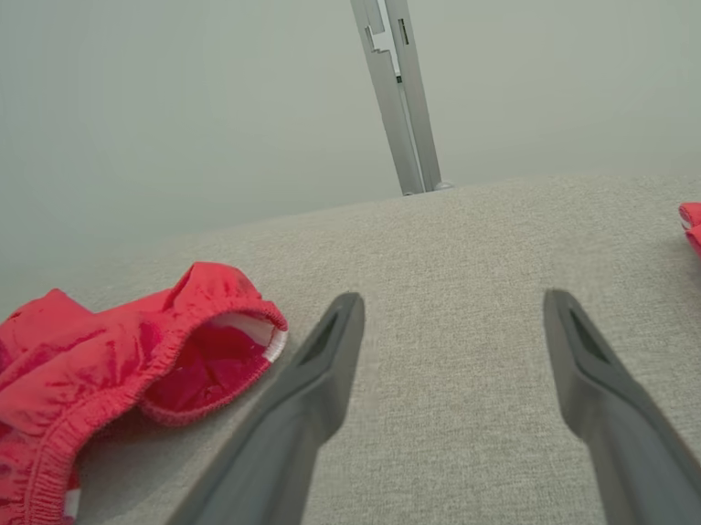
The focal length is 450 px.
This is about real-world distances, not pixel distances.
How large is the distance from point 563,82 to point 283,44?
39.8 cm

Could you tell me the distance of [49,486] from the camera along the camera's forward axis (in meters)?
0.224

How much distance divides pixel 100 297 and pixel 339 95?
0.432 metres

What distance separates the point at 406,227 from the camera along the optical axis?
381mm

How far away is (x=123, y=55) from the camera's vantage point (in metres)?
0.717

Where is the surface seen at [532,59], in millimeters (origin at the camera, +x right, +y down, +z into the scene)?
(246, -279, 582)

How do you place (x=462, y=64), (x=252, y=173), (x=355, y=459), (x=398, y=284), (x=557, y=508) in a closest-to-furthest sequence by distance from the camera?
1. (x=557, y=508)
2. (x=355, y=459)
3. (x=398, y=284)
4. (x=462, y=64)
5. (x=252, y=173)

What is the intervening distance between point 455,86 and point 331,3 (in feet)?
0.660

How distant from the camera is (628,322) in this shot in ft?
0.740

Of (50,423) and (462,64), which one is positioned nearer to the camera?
(50,423)

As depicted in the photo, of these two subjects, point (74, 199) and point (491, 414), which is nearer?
point (491, 414)

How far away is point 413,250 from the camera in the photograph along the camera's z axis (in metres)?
0.346

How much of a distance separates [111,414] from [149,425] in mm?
59

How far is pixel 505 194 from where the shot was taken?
1.273 feet

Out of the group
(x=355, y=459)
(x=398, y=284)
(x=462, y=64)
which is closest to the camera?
(x=355, y=459)

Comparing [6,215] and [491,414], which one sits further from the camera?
[6,215]

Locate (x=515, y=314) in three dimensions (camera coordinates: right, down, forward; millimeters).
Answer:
(97, 31, 255)

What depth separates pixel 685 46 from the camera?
509 mm

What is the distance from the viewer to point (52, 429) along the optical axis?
0.745 feet

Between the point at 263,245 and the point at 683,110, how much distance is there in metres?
0.579

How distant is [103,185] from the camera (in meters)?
0.854

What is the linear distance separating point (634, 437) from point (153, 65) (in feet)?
2.625

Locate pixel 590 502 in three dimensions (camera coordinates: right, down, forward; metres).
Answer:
(0.095, 0.097, 0.164)
